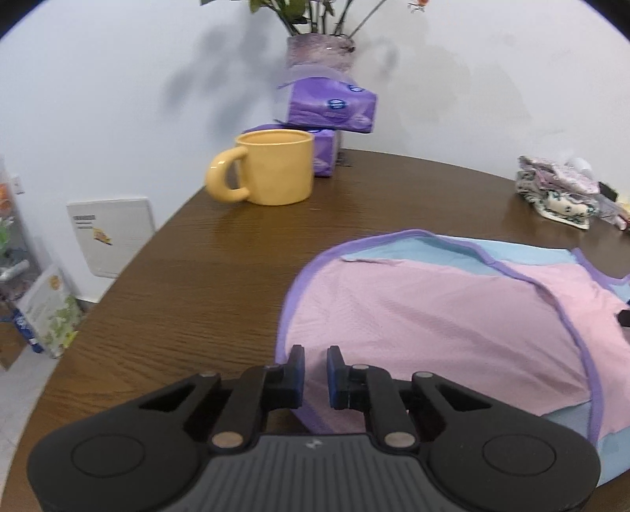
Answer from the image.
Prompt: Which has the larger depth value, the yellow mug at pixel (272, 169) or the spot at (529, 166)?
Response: the spot at (529, 166)

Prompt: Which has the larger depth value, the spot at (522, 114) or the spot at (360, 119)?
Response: the spot at (522, 114)

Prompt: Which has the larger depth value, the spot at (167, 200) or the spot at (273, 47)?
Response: the spot at (167, 200)

